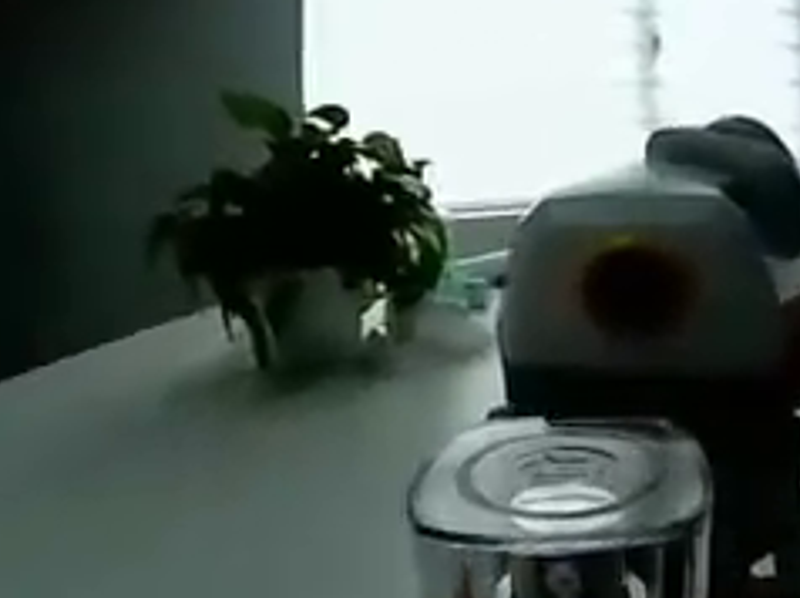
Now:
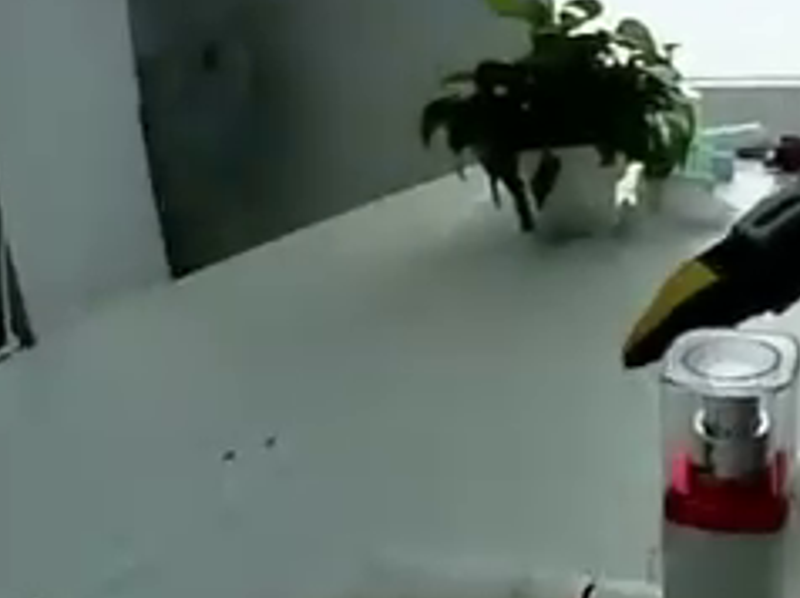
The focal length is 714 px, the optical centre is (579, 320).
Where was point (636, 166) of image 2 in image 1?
[384, 291]
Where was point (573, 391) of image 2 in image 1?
[307, 550]
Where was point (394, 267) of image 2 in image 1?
[120, 406]
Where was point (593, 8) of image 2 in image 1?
[338, 119]
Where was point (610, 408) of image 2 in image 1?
[351, 567]
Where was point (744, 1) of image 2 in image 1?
[498, 129]
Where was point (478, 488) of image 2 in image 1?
out of view
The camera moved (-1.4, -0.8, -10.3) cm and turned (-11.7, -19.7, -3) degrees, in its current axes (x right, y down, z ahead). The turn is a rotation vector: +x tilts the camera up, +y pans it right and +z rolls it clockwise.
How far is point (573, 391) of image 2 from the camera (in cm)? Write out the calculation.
In image 1: (307, 550)
Lens distortion: too large to triangulate
Estimated depth ≈ 54.9 cm
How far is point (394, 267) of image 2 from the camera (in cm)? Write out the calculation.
In image 1: (120, 406)
Lens distortion: too large to triangulate
Estimated depth ≈ 93.4 cm
